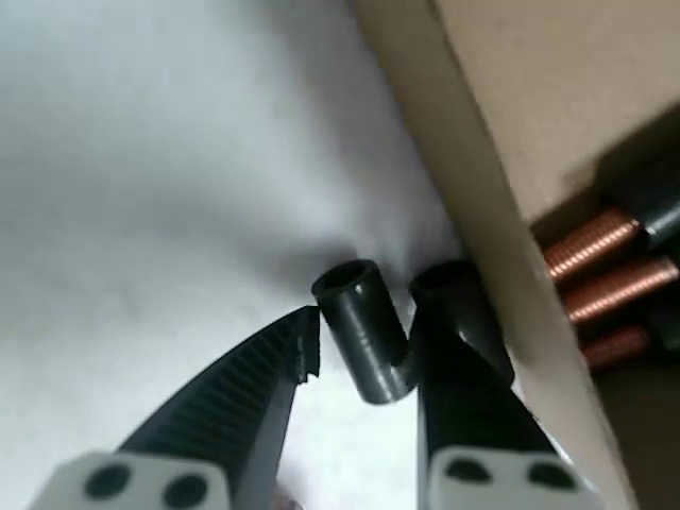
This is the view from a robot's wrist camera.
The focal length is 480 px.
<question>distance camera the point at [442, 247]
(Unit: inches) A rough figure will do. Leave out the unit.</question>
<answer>5</answer>
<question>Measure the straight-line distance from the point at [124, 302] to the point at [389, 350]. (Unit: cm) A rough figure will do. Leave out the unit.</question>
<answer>7</answer>
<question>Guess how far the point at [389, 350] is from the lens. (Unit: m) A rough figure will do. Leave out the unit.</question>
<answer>0.12</answer>
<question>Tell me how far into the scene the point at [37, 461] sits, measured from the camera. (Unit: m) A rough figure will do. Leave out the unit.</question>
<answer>0.14</answer>
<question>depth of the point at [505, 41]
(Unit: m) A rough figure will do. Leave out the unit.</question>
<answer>0.12</answer>
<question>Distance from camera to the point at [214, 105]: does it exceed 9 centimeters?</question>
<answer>yes</answer>
